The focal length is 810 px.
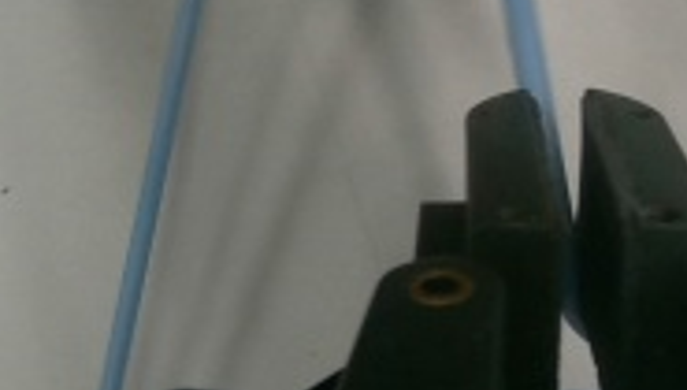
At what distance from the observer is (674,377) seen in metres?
0.073

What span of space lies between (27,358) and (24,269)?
21 millimetres

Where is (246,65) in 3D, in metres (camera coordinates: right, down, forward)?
(-0.023, -0.032, 0.205)

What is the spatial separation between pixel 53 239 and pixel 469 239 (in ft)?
0.503

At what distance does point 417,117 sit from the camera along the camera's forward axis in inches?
7.56

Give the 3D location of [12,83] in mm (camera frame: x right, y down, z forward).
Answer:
(-82, -29, 219)

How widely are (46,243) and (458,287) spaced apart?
0.158m

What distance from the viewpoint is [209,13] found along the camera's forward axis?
21.1cm

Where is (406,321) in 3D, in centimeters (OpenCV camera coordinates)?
(0.5, 1.0, 6.7)

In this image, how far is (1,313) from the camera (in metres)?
0.206

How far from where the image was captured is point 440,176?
18.8 cm

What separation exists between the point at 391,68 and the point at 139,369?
89mm

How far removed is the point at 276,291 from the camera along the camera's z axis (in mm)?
191

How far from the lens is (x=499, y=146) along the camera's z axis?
8.7cm

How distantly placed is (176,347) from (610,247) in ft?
0.449

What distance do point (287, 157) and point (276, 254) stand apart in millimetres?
23

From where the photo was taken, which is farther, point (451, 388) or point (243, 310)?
point (243, 310)

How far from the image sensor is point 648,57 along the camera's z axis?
0.594ft

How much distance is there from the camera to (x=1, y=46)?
0.731ft
